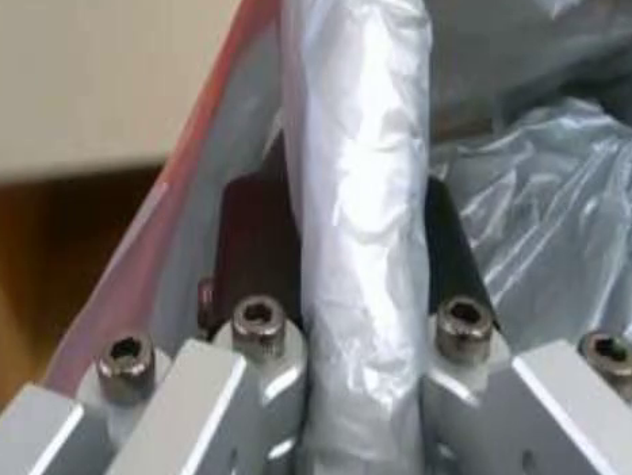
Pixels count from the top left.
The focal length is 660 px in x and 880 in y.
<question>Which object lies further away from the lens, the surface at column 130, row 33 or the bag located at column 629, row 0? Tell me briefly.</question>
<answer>the surface at column 130, row 33</answer>
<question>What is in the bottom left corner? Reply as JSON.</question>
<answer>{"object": "grey gripper part with a bolt"}</answer>
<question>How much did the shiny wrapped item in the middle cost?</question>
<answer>I can't tell its price from the photo.</answer>
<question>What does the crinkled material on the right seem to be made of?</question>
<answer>It seems to be made of thin, translucent plastic.</answer>
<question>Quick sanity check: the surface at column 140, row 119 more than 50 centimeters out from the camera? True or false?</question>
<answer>false</answer>
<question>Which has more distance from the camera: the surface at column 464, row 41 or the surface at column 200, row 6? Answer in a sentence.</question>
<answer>That's the surface at column 200, row 6.</answer>
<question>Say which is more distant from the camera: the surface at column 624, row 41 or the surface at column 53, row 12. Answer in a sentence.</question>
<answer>I think the surface at column 53, row 12.</answer>
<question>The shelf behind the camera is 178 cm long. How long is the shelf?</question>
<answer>178 cm</answer>
